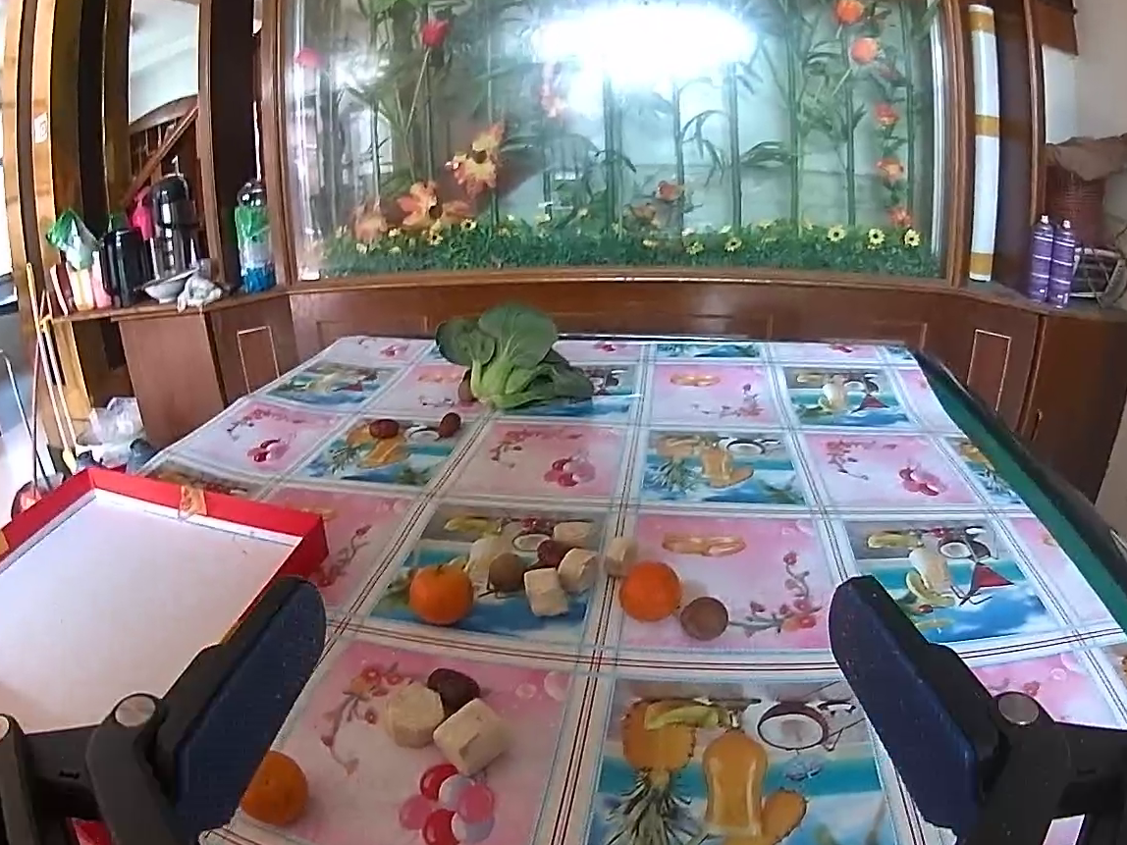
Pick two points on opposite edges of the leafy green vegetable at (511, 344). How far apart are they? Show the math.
Physical size ≈ 10.2 cm
Edge pixels: (506, 305), (519, 406)
Apparent size = √((519 − 506)² + (406 − 305)²) = 102 px
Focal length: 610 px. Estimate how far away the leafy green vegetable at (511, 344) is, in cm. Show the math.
Depth = focal length × physical size / apparent size = 610 × 10.2 / 102 = 61.0 cm
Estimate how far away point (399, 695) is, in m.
0.248
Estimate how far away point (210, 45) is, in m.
1.282
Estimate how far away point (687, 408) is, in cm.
59.2
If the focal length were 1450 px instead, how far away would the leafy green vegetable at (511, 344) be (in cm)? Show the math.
Depth = focal length × physical size / apparent size = 1450 × 10.2 / 102 = 145.0 cm
